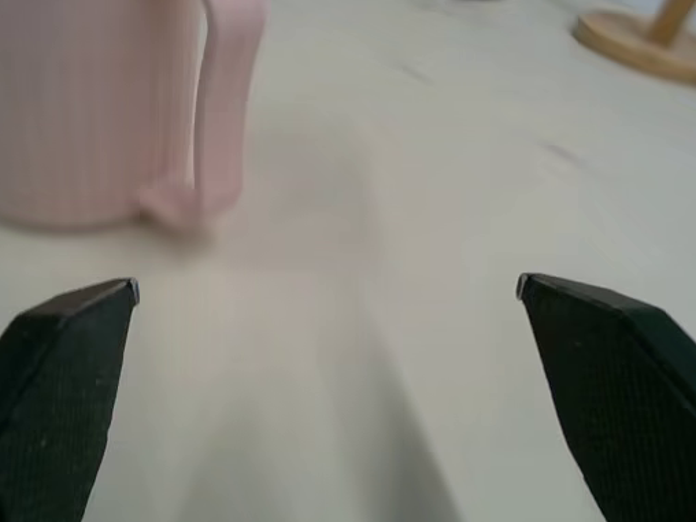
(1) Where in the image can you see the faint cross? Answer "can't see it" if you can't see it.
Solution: can't see it
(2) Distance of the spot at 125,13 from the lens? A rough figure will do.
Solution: 13cm
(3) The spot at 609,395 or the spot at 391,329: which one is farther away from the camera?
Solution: the spot at 391,329
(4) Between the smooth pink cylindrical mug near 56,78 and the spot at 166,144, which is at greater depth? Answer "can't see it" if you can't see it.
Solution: the spot at 166,144
